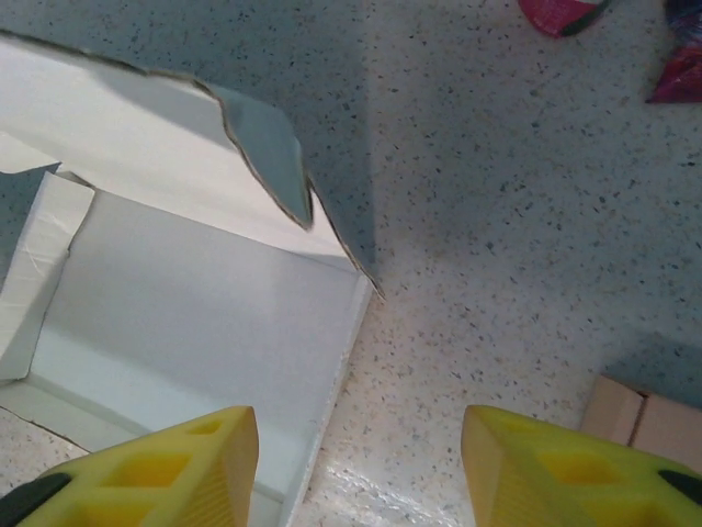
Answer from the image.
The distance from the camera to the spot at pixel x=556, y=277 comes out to twenty-one centimetres.
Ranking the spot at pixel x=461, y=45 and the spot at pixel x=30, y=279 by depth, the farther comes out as the spot at pixel x=30, y=279.
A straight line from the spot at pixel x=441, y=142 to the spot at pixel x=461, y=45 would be six centimetres long.
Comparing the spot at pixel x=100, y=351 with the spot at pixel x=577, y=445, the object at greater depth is the spot at pixel x=100, y=351.
